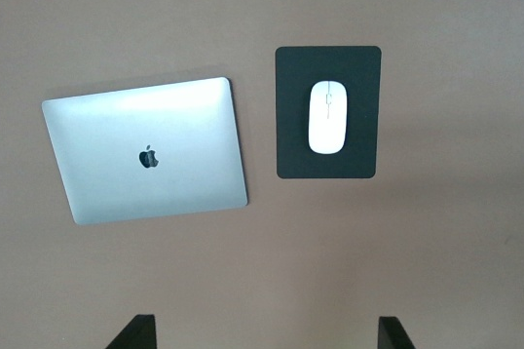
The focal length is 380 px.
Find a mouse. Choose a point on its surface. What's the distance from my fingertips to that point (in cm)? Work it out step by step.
Where the fingertips would meet: pixel (266, 336), depth ≈ 16.4 cm
Mouse: pixel (329, 100), depth ≈ 58.2 cm
Forward = object depth - fingertip depth = 58.2 - 16.4 = 41.8 cm
Right of the fingertips ≈ 7.1 cm
Down from the fingertips ≈ -20.5 cm
Total distance = √(forward² + right² + down²) = √(41.8² + 7.1² + (-20.5)²) = 47.1 cm
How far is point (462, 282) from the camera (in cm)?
68.6
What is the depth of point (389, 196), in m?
0.65
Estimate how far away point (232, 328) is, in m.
0.71
